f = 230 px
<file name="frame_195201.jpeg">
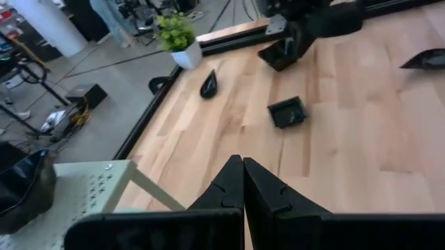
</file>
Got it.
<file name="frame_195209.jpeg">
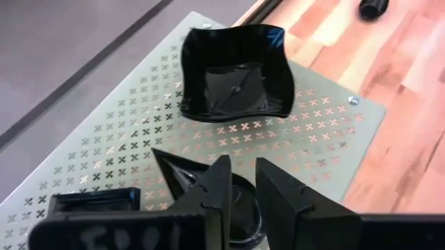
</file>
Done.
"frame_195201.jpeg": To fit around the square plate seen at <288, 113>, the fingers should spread 58 millimetres.
